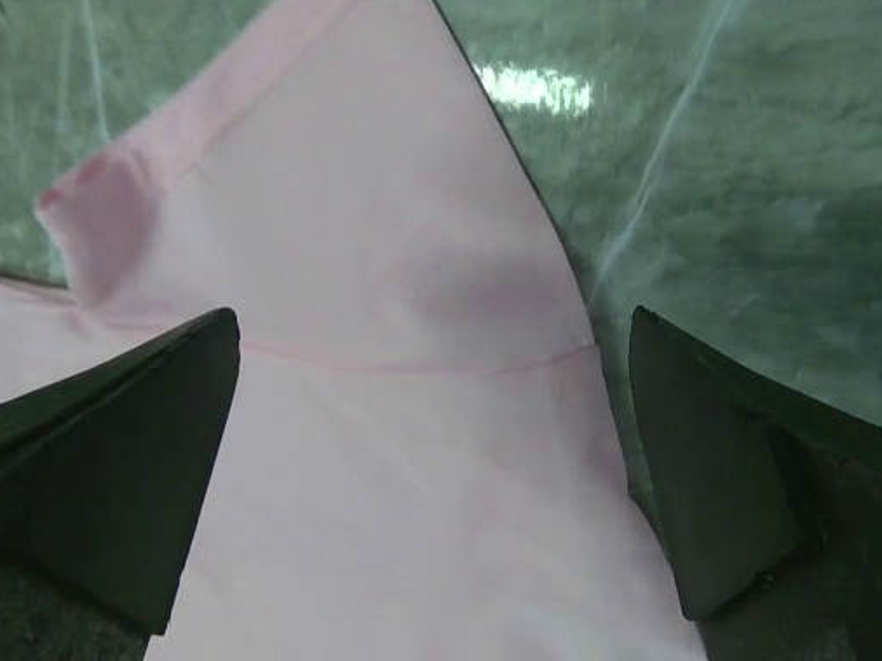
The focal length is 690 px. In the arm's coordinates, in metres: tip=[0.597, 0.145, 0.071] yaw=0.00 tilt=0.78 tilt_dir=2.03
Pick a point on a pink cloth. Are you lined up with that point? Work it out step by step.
Pink cloth: at (415, 503)
Going straight down, the gripper lands at: (504, 277)
Gap right in the image: about -0.030 m
Gap up in the image: about -0.078 m
Image right, in the arm's axes = (cos(yaw), sin(yaw)) = (cos(0.00), sin(0.00)) = (1.000, 0.000)
Image up, in the arm's axes = (-sin(yaw), cos(yaw)) = (0.000, 1.000)
Move = gap right * image right + gap up * image up = -0.030 * (1.000, 0.000) + (-0.078) * (0.000, 1.000) = (-0.030, -0.078) m
Goal = tip + move = (0.597, 0.145) + (-0.030, -0.078) = (0.567, 0.067) m
Length of the move = sqrt((-0.030)^2 + (-0.078)^2) = 0.084 m
Lined up (within 0.02 m)? 0.084 >= 0.02, so no
